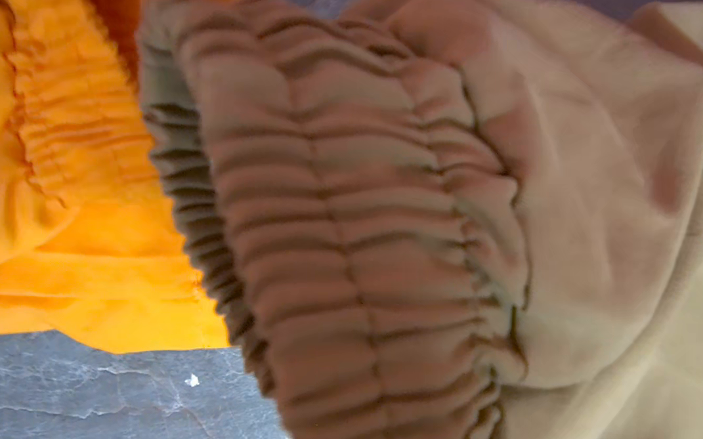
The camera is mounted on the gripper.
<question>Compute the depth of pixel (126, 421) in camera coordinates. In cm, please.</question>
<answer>It's 23.3 cm away.</answer>
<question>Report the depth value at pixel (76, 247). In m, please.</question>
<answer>I'd estimate 0.175 m.</answer>
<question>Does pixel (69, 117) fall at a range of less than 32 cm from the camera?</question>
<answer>yes</answer>
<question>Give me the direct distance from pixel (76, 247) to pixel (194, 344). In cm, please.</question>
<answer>5.4 cm</answer>
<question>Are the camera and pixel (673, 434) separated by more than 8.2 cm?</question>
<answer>yes</answer>
